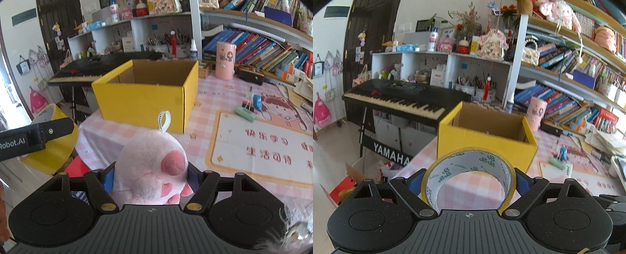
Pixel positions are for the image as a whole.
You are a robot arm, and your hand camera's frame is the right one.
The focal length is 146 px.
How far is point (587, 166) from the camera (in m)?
0.486
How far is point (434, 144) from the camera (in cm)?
45.7
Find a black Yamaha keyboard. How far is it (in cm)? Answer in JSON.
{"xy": [401, 98], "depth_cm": 75.9}
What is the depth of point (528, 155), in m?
0.327
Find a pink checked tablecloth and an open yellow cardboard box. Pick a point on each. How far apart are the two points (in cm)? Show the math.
Pink checked tablecloth: at (479, 187), depth ≈ 33.6 cm
Open yellow cardboard box: at (485, 140), depth ≈ 33.0 cm
Difference in the image plane ≈ 11.5 cm
Depth difference = 33.6 - 33.0 = 0.6 cm
Distance = sqrt(difference in the image plane^2 + depth difference^2) = sqrt(11.5^2 + 0.6^2) = 11.5 cm
